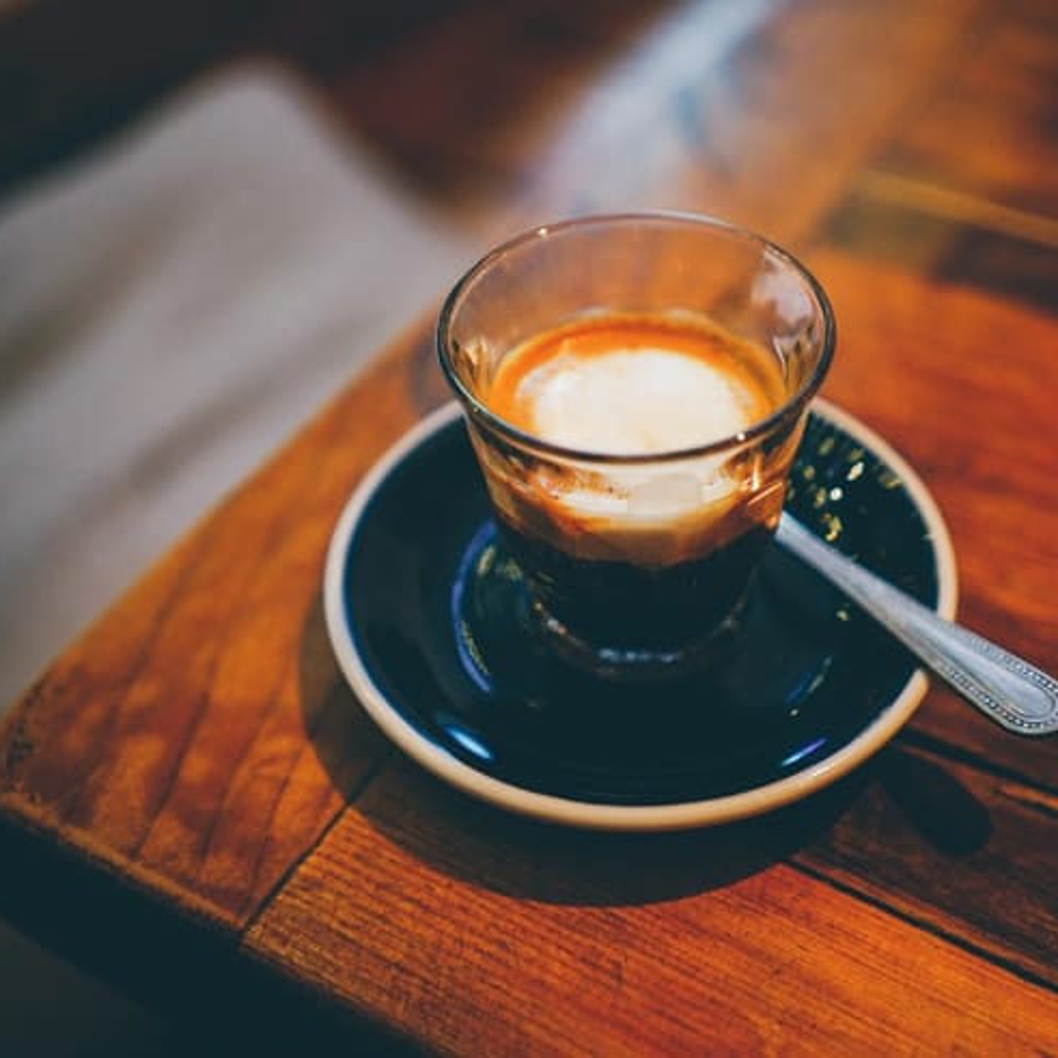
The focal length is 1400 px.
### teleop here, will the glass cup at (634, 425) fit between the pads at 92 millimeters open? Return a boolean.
true

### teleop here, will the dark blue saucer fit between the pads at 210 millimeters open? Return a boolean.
true

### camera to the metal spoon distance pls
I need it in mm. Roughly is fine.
about 253 millimeters

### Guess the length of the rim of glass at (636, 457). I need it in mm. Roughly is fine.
about 69 millimeters

